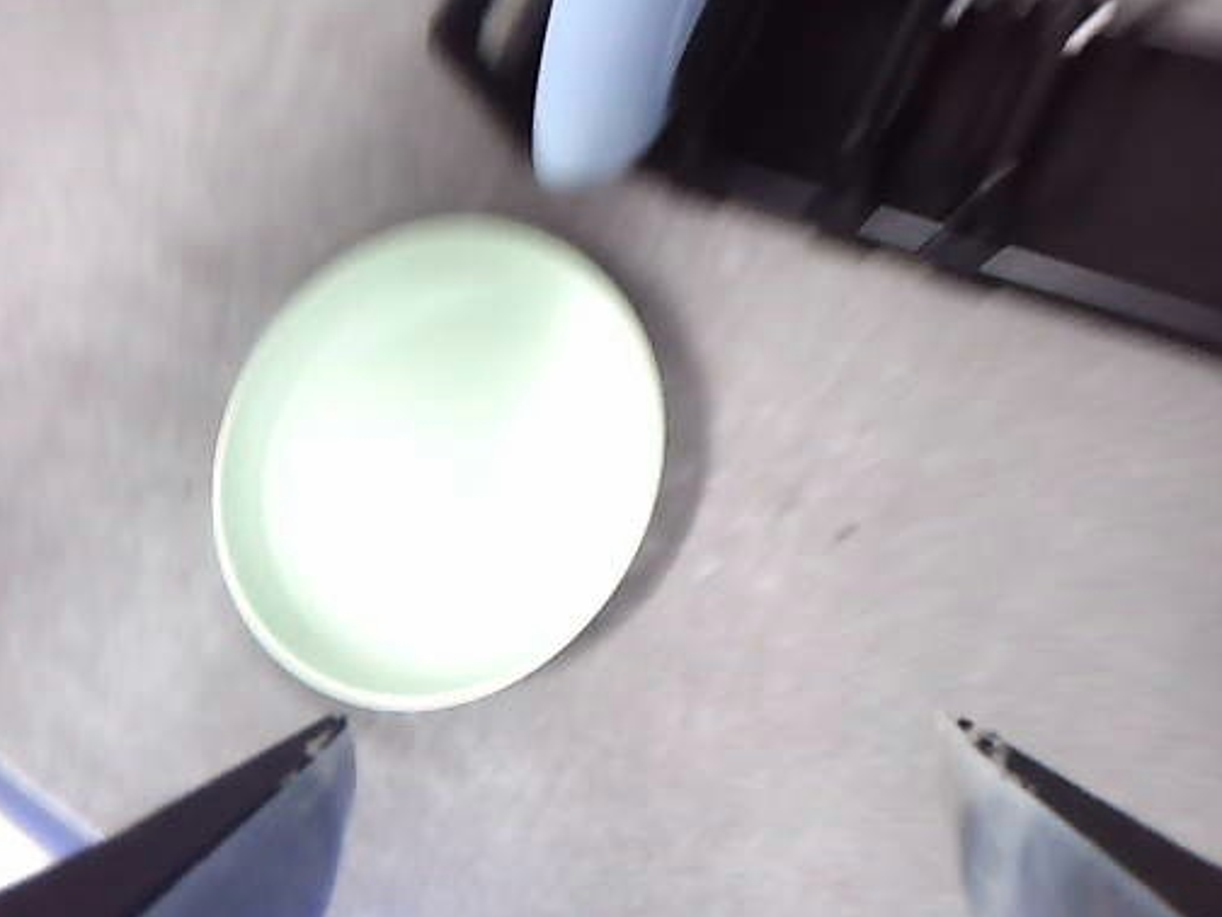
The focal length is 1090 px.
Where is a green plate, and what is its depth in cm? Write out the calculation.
Position in the image: (442, 462)
Edge pixels: (260, 642), (617, 286)
Size in the image = √((617 - 260)² + (642 - 286)²) = 504 px
Physical size ≈ 20.2 cm
Distance from the camera = focal length × physical size / size in the image = 1090 × 20.2 / 504 = 43.7 cm
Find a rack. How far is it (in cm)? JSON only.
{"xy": [1060, 158], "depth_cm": 39.7}
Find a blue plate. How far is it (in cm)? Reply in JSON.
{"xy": [612, 54], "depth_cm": 30.8}
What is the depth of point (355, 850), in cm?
43.7
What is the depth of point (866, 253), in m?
0.42
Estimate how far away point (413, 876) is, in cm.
42.8
